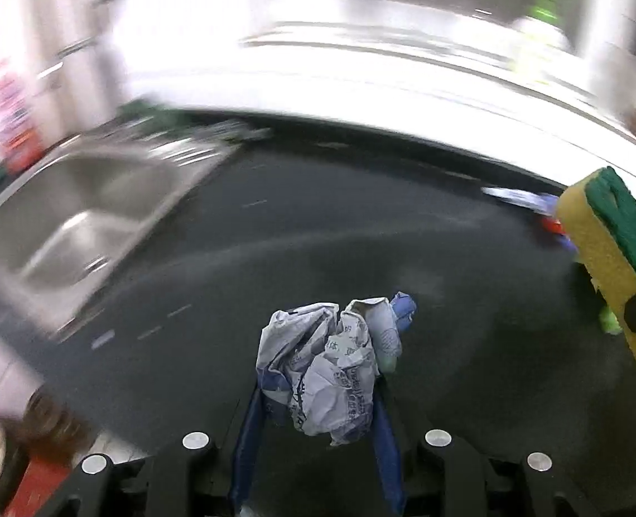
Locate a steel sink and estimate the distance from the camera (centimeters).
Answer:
(83, 224), 66.3 centimeters

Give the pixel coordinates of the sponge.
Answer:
(613,263)

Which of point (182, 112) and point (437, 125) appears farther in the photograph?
point (182, 112)

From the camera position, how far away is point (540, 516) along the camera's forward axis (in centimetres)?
4.1

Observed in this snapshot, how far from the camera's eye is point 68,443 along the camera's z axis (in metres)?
0.727

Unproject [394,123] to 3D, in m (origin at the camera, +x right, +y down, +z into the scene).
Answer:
(0.121, -0.216, 0.506)

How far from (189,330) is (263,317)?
70 millimetres

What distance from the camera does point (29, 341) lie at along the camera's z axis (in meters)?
0.272

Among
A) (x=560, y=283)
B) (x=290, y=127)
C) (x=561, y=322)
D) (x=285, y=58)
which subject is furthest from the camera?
(x=290, y=127)

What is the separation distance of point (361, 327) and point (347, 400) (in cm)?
2.4

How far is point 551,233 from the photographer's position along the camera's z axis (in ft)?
1.380

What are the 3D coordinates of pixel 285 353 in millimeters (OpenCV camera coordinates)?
(-10, 30, 104)

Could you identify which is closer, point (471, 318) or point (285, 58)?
point (471, 318)

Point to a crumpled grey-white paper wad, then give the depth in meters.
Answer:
[328,364], 0.099 meters

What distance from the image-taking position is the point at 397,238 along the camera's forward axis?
0.391 metres

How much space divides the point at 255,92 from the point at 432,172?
1.071 feet

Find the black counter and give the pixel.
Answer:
[256,241]

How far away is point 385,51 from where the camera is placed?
1.405ft

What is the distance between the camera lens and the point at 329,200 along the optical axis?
0.438m

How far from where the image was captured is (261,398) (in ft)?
0.330

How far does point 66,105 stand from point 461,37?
87.7cm
